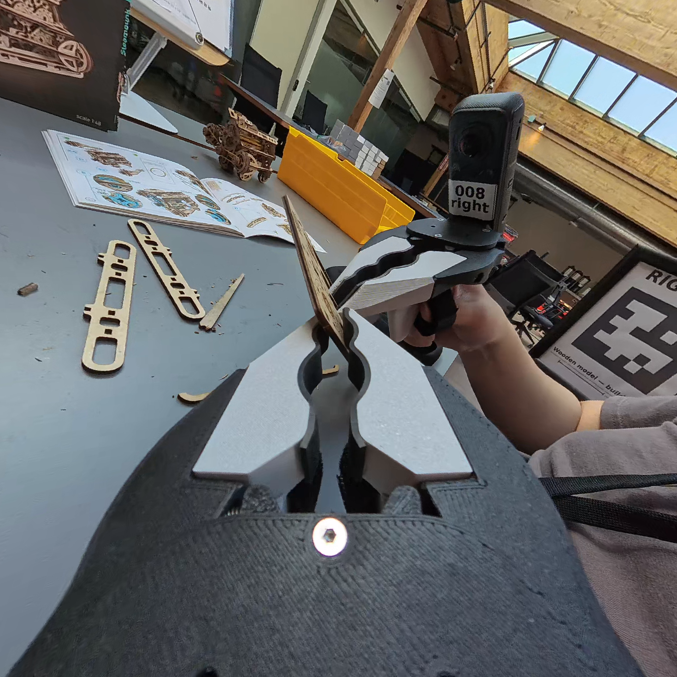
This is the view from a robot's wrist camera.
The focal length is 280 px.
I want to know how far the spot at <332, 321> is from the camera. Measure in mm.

123 mm

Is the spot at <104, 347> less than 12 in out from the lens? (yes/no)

yes

